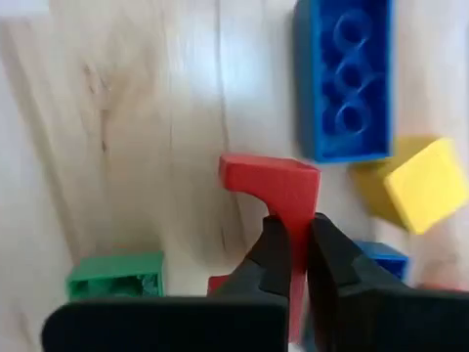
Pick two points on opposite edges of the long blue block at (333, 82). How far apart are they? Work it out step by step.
True size: about 3.9 cm
Edges: (294, 82), (391, 82)
Apparent size = 391 - 294 = 97 px
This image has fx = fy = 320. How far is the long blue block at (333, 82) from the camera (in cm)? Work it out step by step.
Distance = focal length * true size / apparent size = 320 * 3.9 / 97 = 12.9 cm
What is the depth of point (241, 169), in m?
0.095
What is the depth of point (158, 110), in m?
0.128
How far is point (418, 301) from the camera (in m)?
0.038
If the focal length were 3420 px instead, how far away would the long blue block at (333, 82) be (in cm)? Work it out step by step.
Distance = focal length * true size / apparent size = 3420 * 3.9 / 97 = 137.5 cm
